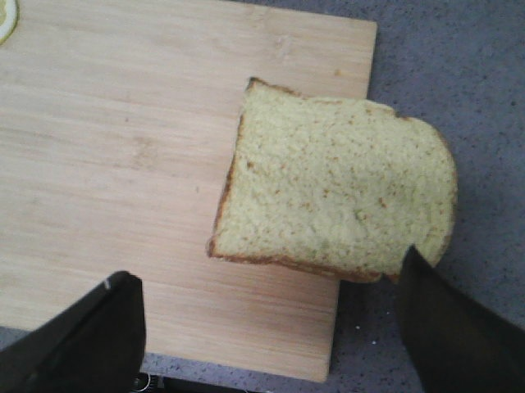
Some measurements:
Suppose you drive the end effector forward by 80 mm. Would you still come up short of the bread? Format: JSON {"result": true}
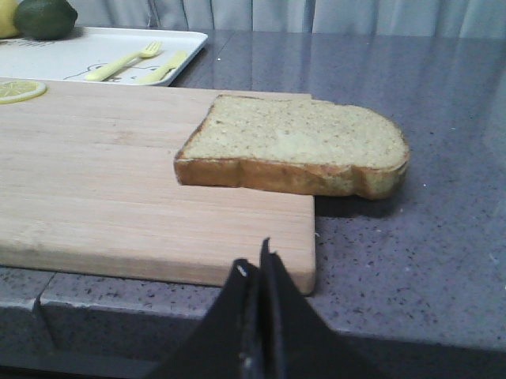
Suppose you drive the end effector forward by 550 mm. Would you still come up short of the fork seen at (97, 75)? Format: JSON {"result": false}
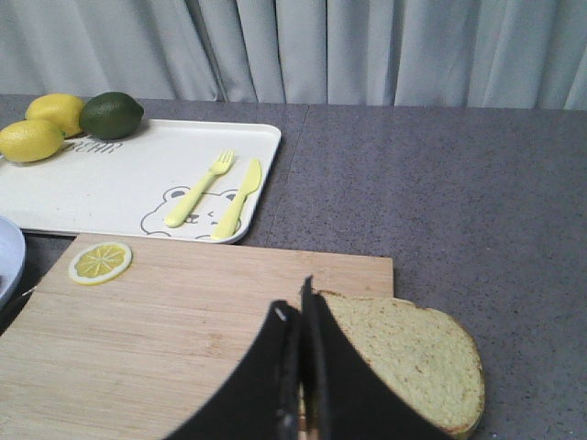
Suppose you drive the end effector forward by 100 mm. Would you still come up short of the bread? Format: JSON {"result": true}
